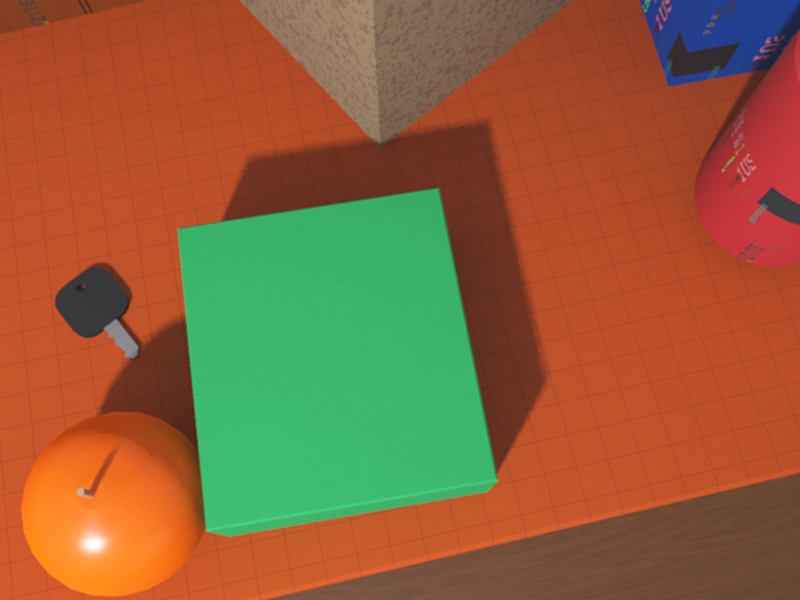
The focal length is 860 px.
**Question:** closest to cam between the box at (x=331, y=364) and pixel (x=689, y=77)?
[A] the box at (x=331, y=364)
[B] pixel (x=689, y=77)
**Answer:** A

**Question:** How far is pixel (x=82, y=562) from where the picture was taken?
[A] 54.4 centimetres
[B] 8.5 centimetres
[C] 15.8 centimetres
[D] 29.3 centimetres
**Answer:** D

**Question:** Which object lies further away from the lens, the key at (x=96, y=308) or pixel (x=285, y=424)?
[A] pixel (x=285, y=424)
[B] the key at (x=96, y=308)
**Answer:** B

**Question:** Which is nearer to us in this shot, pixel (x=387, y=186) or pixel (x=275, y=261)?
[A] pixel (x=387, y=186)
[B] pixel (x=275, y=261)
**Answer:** B

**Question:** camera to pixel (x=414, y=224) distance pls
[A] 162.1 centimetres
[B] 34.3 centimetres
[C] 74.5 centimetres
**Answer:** B

